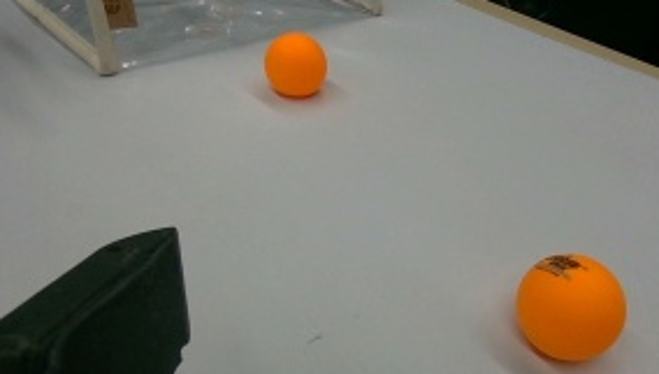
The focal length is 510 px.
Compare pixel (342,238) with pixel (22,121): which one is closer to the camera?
pixel (342,238)
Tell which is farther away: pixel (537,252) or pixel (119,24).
pixel (119,24)
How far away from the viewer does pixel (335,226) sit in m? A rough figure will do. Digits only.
0.24
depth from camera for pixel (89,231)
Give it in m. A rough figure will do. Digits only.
0.23
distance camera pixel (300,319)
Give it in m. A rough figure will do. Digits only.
0.20
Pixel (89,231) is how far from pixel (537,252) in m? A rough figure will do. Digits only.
0.21
